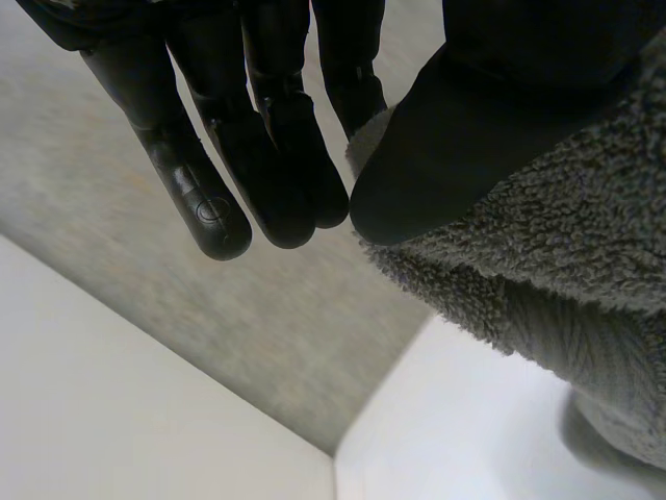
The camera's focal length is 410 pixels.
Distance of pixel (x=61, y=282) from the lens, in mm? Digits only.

736

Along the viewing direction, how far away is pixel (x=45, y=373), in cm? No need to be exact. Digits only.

53

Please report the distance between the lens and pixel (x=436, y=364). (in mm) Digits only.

635

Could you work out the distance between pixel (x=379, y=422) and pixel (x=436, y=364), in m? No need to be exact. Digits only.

0.15

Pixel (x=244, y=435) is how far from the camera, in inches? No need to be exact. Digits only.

26

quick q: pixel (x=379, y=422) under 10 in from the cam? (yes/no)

no

